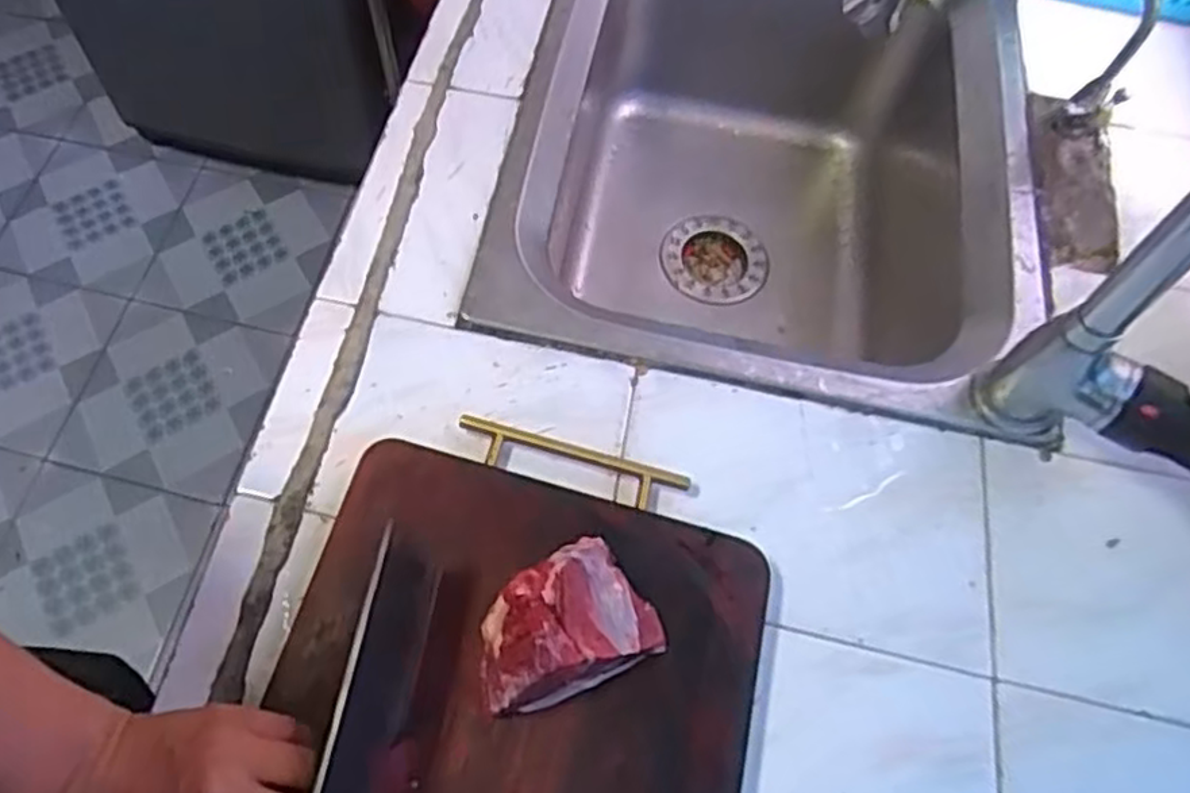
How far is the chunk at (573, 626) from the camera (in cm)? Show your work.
Edges: (483, 700), (657, 612)
Real span ≈ 10.4 cm
Span in pixels = √((657 - 483)² + (700 - 612)²) = 195 px
Focal length ≈ 860 px
Distance from the camera = focal length × real span / span in pixels = 860 × 10.4 / 195 = 45.9 cm
